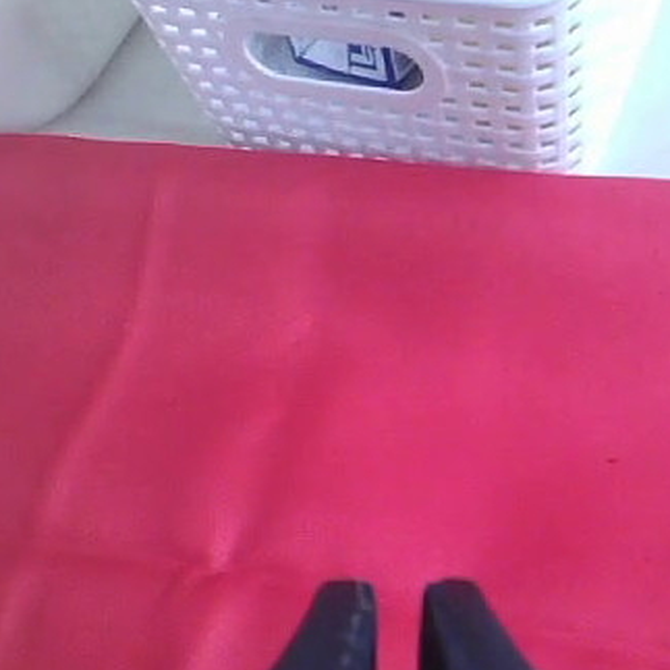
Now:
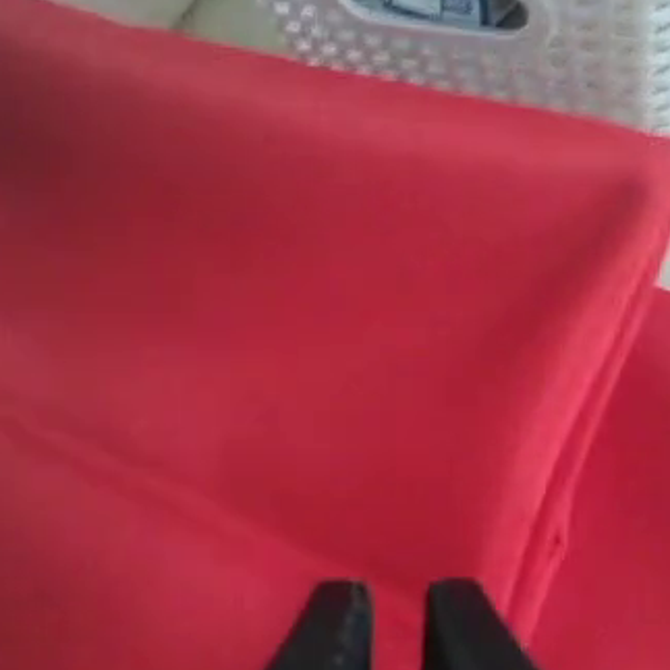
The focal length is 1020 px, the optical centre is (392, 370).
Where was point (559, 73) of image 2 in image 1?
[455, 127]
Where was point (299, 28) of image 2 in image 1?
[212, 85]
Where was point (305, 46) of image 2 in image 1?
[218, 103]
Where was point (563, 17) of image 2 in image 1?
[456, 76]
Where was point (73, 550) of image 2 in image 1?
out of view
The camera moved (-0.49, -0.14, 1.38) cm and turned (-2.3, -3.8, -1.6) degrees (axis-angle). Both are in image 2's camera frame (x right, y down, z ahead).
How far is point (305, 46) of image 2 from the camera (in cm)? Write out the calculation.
In image 1: (218, 103)
Lens distortion: small
Without the rotation = (218, 103) rotated by (2.3, 3.8, 1.6) degrees = (293, 57)
Parallax in x = 293 - 305 = -12 px
Pixels from centre = 293 - 392 = -99 px
Depth = (focal length * move right - pixels from centre * move ahead) / parallax = (1020 * (-0.49) - (-99) * 1.38) / (-12) = (-499.8 - (-136.62)) / (-12) = -363.18 / (-12) = 30.3 cm
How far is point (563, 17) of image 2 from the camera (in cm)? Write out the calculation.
In image 1: (456, 76)
Lens distortion: small
Without the rotation = (456, 76) rotated by (2.3, 3.8, 1.6) degrees = (534, 32)
Parallax in x = 534 - 563 = -29 px
Pixels from centre = 534 - 392 = 142 px
Depth = (focal length * move right - pixels from centre * move ahead) / parallax = (1020 * (-0.49) - 142 * 1.38) / (-29) = (-499.8 - 195.96) / (-29) = -695.76 / (-29) = 24.0 cm
